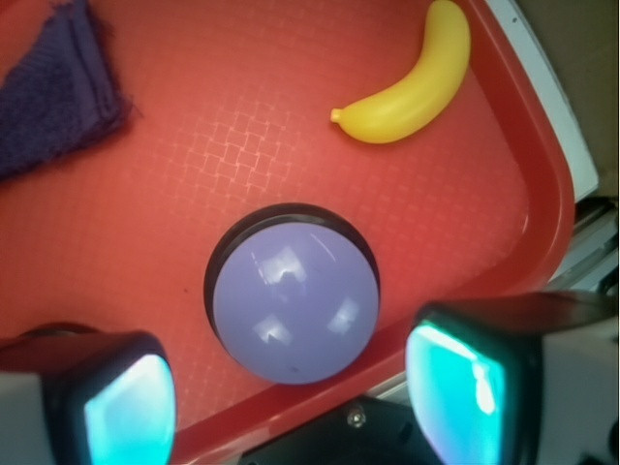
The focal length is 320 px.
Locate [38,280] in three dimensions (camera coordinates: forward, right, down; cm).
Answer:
(15.8, -13.4, 2.3)

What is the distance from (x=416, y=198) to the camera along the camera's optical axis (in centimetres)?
16.8

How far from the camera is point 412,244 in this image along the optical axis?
0.556ft

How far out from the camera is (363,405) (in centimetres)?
15.8

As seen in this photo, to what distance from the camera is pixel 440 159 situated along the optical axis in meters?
0.17

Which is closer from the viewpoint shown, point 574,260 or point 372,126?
point 372,126

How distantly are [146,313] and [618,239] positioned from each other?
0.28 metres

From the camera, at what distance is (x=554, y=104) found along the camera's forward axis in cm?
18.5

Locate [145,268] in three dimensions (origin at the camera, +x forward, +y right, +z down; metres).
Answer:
(0.161, -0.076, 0.016)

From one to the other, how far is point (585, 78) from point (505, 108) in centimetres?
6.5

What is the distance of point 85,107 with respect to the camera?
0.14m

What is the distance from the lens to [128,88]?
0.511 feet

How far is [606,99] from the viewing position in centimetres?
16.2

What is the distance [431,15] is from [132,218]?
184mm

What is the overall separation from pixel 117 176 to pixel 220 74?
0.241 feet

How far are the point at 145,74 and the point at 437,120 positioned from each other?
153 mm

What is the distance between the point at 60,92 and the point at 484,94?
0.22m

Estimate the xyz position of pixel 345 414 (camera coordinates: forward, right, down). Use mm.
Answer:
(157, 26, 89)

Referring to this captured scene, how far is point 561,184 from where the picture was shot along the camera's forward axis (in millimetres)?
158
